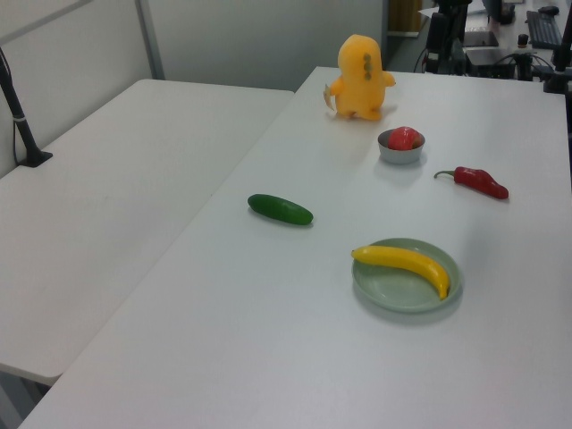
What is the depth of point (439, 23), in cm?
92.0
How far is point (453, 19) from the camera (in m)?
0.953
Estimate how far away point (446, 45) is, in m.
1.039
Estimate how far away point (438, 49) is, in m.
0.935
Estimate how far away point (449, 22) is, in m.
0.953
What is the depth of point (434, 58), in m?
0.962
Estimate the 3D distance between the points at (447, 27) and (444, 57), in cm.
10.3
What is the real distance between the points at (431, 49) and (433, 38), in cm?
3.1
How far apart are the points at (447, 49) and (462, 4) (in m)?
0.121
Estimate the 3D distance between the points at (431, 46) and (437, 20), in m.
0.043
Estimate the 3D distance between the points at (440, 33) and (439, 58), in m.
0.053
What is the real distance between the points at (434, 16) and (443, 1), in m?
0.035
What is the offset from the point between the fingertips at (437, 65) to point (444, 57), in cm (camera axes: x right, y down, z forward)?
2.2, -2.4, 3.0
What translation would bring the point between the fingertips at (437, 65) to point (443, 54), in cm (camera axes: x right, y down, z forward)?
2.0, -2.8, 2.8
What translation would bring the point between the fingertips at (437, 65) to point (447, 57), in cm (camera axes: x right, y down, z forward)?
2.7, -2.3, 2.7
